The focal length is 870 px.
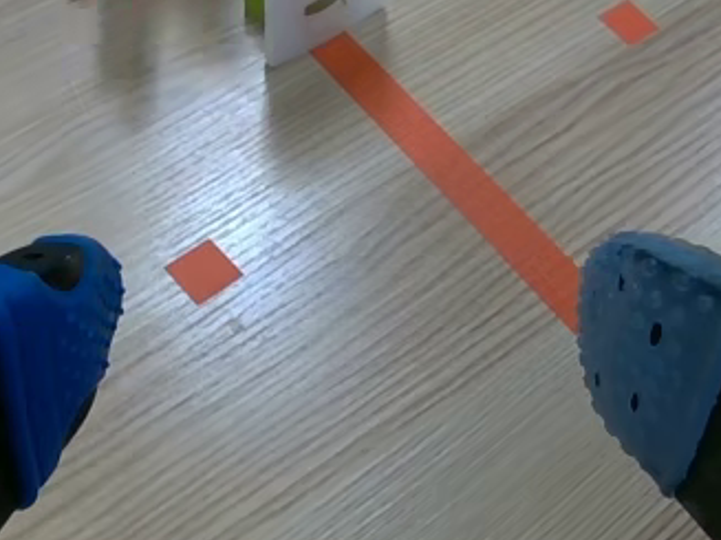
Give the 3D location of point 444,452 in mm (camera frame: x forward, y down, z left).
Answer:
(278, 57, -26)

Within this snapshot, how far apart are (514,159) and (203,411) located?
148mm

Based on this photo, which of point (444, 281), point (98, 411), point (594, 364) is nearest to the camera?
point (594, 364)

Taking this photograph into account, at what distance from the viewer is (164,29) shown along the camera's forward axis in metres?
0.342

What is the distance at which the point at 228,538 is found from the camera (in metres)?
0.260

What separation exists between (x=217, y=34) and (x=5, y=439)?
0.880 feet

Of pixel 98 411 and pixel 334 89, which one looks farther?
pixel 334 89

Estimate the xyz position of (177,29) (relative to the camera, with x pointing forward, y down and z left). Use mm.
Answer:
(343, -98, 74)

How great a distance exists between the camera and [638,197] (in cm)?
32.8

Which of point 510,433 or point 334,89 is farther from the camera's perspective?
point 334,89

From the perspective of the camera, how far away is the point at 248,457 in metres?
0.272

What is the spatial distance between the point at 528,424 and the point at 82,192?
6.83 inches

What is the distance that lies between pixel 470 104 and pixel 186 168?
113mm

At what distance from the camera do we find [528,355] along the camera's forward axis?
0.296 m

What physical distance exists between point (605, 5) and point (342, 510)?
0.236m

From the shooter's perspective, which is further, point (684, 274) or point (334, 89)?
point (334, 89)

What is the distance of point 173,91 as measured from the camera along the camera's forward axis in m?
0.330

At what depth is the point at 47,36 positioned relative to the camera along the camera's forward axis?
13.24 inches

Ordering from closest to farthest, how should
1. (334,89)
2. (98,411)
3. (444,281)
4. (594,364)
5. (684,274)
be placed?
(684,274) → (594,364) → (98,411) → (444,281) → (334,89)

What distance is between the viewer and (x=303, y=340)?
11.42 inches

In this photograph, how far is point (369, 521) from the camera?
0.267 metres

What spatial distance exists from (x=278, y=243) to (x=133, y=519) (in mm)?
104

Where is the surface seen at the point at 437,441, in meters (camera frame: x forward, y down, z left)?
(0.280, 0.054, -0.024)
